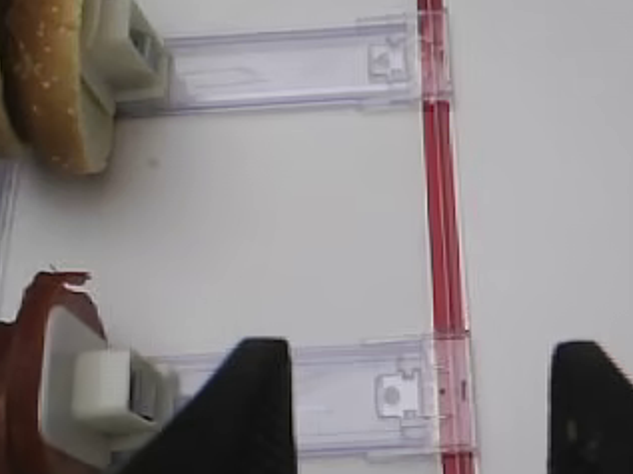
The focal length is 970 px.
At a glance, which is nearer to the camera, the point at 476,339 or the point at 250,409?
the point at 250,409

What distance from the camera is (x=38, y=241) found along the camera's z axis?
0.367m

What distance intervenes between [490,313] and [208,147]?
0.123 meters

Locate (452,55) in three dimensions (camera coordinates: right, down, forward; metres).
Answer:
(0.052, -0.070, 0.371)

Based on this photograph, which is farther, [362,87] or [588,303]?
[362,87]

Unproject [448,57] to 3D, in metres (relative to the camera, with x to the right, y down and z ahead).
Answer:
(0.051, -0.070, 0.371)

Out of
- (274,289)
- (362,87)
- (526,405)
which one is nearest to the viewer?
(526,405)

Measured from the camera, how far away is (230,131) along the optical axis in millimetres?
373

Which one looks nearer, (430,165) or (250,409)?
(250,409)

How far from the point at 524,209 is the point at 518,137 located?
2.9 centimetres

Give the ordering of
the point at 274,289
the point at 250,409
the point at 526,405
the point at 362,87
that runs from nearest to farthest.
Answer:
1. the point at 250,409
2. the point at 526,405
3. the point at 274,289
4. the point at 362,87

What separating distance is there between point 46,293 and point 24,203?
88 millimetres

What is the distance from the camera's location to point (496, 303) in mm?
334

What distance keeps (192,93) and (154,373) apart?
115 mm

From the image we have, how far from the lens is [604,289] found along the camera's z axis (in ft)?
1.082

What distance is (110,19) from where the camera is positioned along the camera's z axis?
34.5 centimetres

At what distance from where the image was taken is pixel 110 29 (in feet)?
1.126

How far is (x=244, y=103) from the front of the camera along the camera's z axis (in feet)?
1.233

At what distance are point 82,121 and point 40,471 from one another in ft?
0.351

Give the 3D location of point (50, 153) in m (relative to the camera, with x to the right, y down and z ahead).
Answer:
(-0.086, -0.028, 0.331)

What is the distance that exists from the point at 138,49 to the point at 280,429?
0.276 metres

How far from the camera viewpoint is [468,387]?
0.325 meters

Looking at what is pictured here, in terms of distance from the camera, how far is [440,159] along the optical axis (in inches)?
14.03
